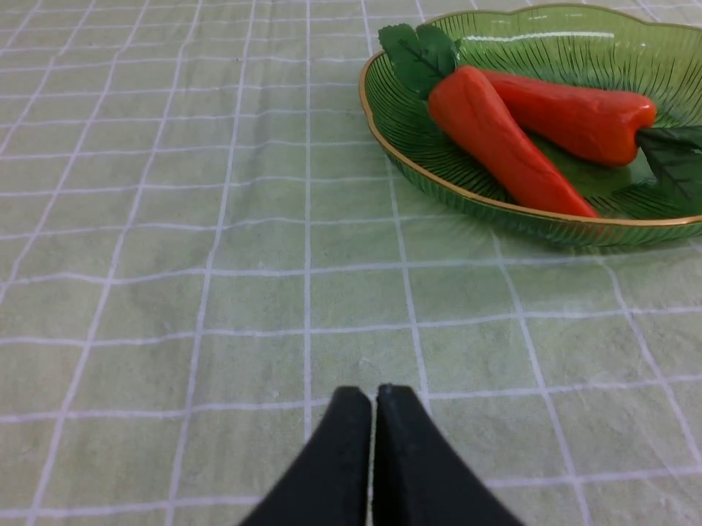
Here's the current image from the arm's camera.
[INFO] the spot at pixel (50, 302) or the spot at pixel (638, 187) in front: spot at pixel (50, 302)
[INFO] the green tablecloth at (108, 291) depth (cm): 31.8
[INFO] the spot at pixel (667, 180) range from camera (cm): 34.8
[INFO] the spot at pixel (552, 207) vs the spot at pixel (200, 452) nearer: spot at pixel (200, 452)
[INFO] distance from the spot at pixel (50, 302) to the green tablecloth at (108, 291) (cm): 2.6
[INFO] the spot at pixel (638, 187) → the spot at pixel (409, 188) length (cm): 12.8
[INFO] the spot at pixel (200, 452) → the spot at pixel (552, 207) length (cm): 20.3
